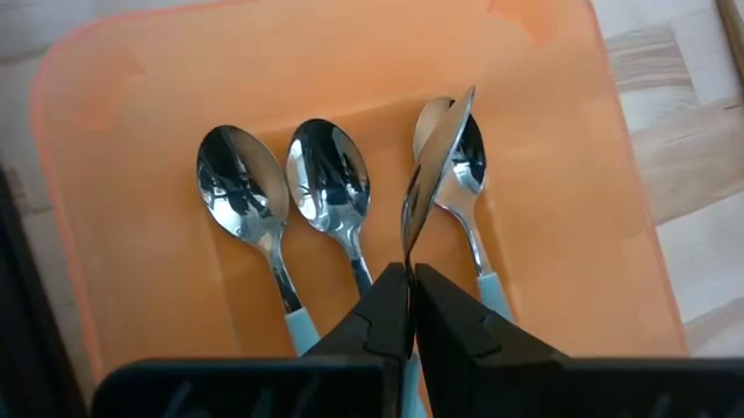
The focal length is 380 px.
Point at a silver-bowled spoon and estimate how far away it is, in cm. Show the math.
Pixel: (327, 170)
Edge pixels: (308, 221), (368, 190)
Apparent span = sqrt((368 - 308)^2 + (221 - 190)^2) = 68 px
True span: about 2.4 cm
Depth = focal length * true span / apparent span = 380 * 2.4 / 68 = 13.4 cm
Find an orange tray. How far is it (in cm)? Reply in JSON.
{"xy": [257, 65], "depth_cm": 14.4}
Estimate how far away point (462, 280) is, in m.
0.150
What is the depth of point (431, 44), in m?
0.154
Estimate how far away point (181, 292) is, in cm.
13.5
